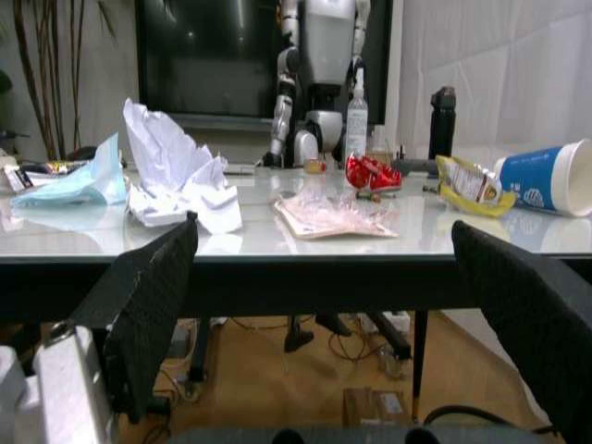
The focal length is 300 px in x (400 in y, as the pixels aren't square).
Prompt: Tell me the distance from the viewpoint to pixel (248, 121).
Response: 8.0 ft

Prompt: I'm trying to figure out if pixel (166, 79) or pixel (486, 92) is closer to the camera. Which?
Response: pixel (486, 92)

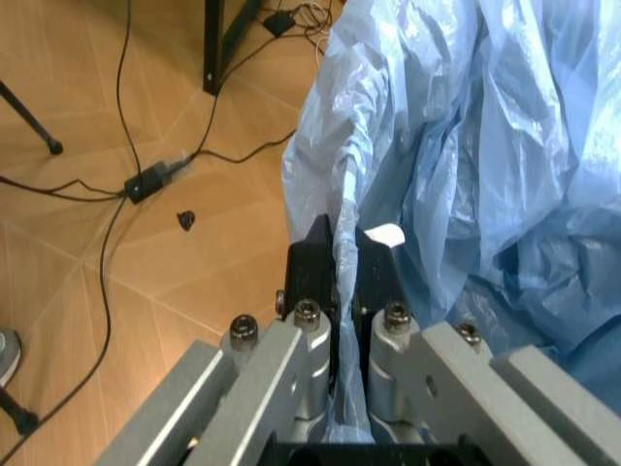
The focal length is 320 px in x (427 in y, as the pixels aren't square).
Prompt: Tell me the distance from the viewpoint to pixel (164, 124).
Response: 3.6 ft

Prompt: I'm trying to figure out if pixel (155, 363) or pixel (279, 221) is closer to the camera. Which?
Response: pixel (155, 363)

